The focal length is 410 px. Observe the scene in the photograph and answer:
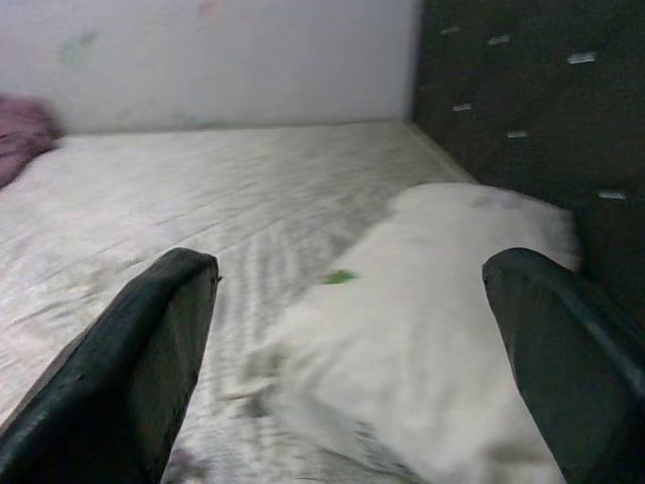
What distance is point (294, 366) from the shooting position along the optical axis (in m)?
0.470

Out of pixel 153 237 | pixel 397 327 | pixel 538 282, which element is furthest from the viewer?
pixel 153 237

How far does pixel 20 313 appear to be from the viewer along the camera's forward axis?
0.685m

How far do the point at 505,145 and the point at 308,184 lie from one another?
1.582 feet

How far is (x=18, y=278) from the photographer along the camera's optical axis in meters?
0.761

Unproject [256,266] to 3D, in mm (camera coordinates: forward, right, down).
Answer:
(784, -126, 53)

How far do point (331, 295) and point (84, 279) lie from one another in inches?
20.22

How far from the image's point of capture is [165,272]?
7.9 centimetres

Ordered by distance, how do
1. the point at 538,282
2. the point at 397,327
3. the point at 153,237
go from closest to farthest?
the point at 538,282, the point at 397,327, the point at 153,237

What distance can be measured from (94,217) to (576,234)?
1.012m

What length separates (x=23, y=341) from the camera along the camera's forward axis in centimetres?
63.3

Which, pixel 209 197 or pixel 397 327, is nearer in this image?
pixel 397 327

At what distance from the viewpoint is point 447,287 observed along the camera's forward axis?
1.596 feet

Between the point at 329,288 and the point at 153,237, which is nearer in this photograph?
the point at 329,288

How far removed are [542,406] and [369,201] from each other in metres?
0.927

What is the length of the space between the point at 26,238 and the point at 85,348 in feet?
3.315

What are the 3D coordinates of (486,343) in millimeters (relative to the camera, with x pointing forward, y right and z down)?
(426, 171, 109)

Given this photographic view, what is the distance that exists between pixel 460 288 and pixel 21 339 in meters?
0.657

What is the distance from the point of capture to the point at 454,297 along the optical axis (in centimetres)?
47.3

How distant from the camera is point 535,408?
0.276ft

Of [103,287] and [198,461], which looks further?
[103,287]

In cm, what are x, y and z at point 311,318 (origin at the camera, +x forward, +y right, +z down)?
(48.9, -1.2, 9.5)

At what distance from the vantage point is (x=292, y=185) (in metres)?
1.073
